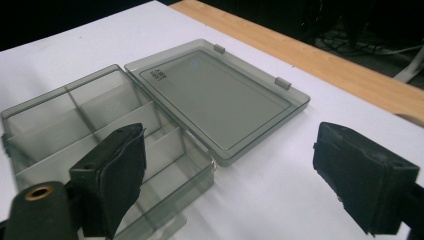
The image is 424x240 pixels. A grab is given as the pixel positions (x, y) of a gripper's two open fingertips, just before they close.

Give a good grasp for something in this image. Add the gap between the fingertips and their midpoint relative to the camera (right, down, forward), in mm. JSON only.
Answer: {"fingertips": [[289, 105], [307, 117]], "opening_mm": 26, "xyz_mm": [102, -10, 254]}

